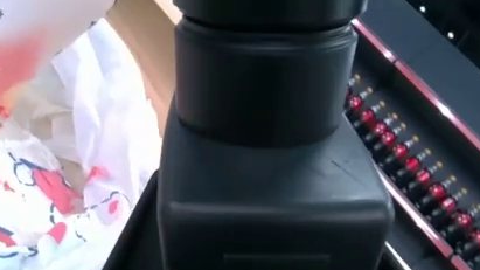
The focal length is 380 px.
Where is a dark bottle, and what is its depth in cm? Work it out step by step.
Pixel: (403, 177)
Edge pixels: (396, 182), (428, 149)
Apparent size = √((428 − 396)² + (182 − 149)²) = 46 px
Actual size ≈ 19.7 cm
Distance = focal length × actual size ÷ apparent size = 380 × 19.7 ÷ 46 = 162.7 cm
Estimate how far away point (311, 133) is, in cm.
6.2
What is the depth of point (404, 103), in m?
1.714
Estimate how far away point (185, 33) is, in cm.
6.1
